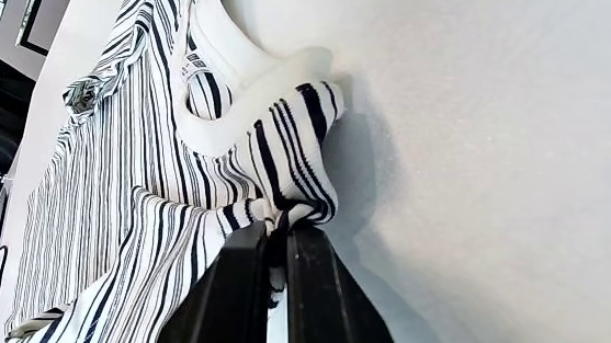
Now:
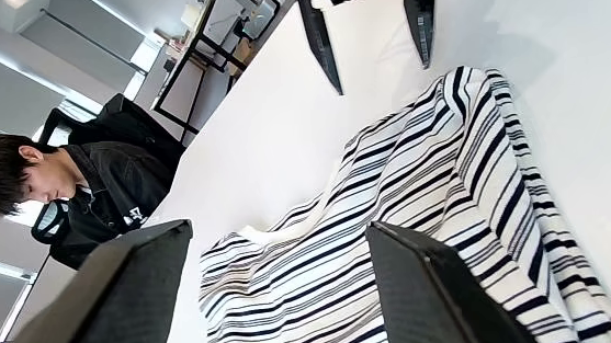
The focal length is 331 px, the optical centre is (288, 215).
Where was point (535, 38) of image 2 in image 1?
out of view
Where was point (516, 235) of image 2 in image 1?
moved
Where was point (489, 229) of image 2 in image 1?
moved
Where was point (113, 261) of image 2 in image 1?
on the gripper
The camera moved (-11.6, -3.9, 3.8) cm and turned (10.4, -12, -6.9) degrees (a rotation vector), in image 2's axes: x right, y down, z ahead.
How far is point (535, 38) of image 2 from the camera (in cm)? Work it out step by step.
Same point in image 1: out of view, so can't triangulate
Estimated depth ≈ 21.0 cm
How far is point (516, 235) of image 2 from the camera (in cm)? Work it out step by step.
Same point in image 1: it moved, so can't triangulate
Estimated depth ≈ 15.8 cm
